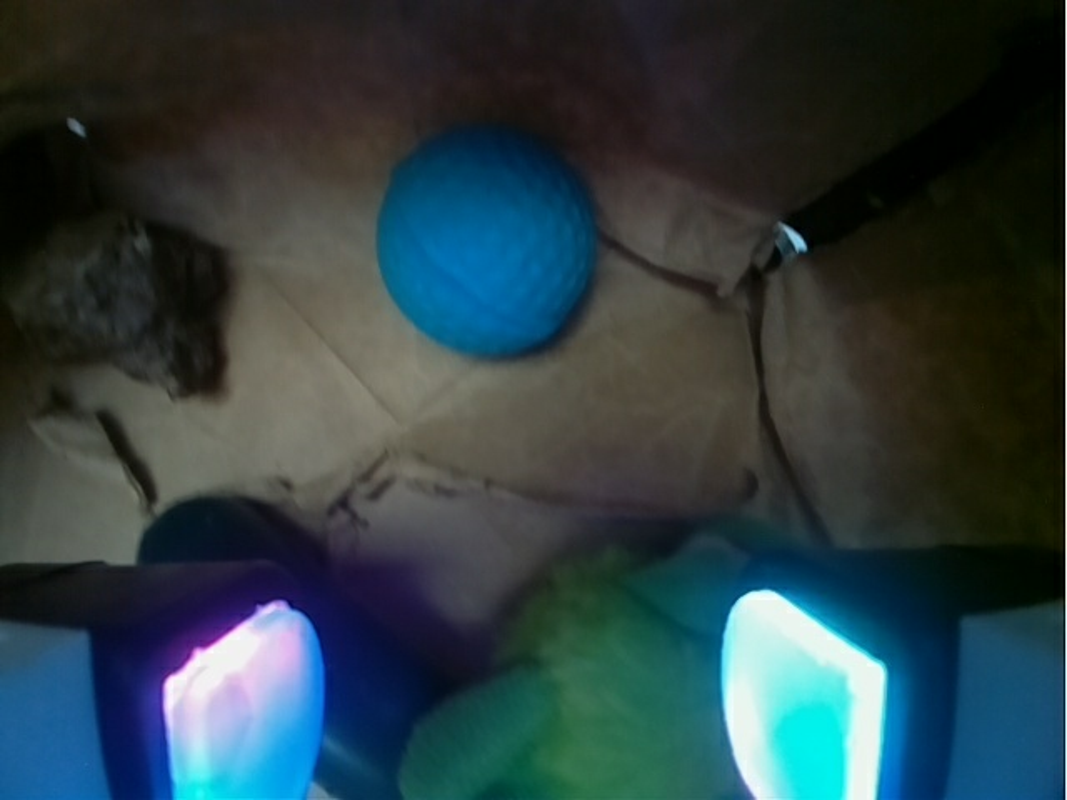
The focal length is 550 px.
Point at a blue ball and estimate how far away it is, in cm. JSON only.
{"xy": [487, 229], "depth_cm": 8.8}
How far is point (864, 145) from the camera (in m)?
0.074
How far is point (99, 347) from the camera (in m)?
0.095
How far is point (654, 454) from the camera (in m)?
0.107
